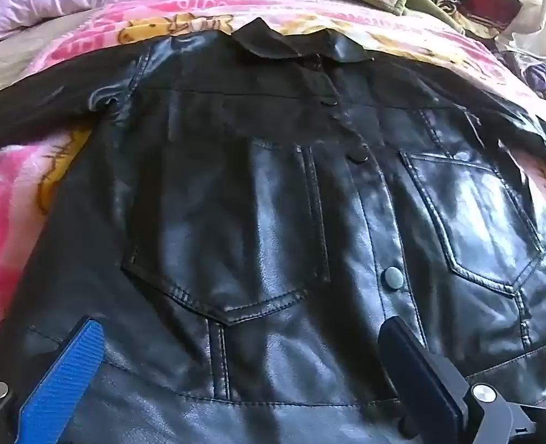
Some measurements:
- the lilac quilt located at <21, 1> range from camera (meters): 0.51
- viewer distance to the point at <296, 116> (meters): 0.33
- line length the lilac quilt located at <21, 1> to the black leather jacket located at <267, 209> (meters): 0.83
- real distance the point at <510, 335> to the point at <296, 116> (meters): 0.28
